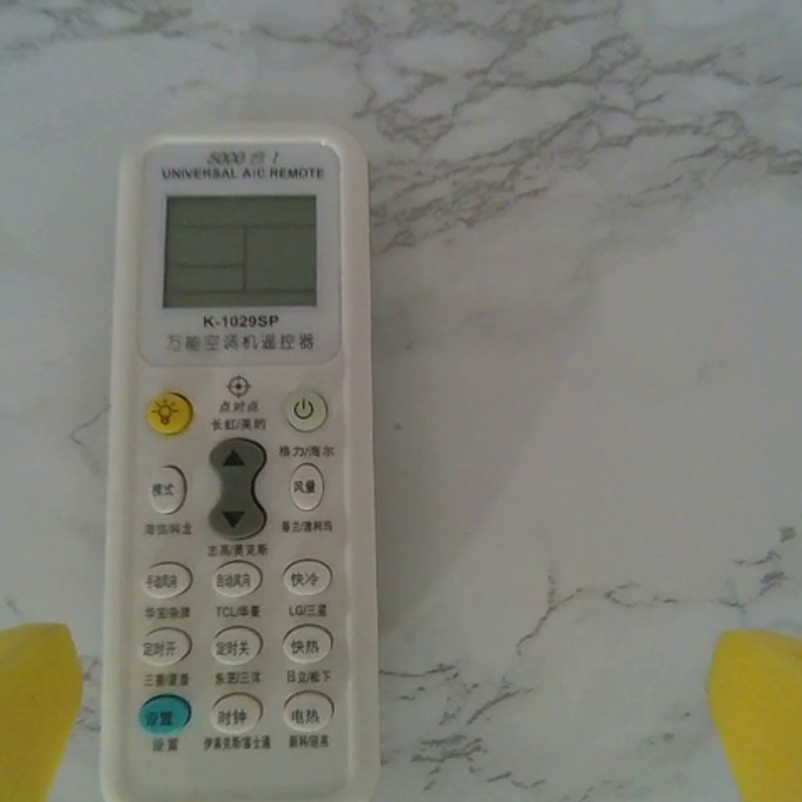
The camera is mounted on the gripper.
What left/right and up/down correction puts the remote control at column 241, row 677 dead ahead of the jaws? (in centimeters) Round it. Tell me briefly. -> Just 3 centimetres left and 2 centimetres down.
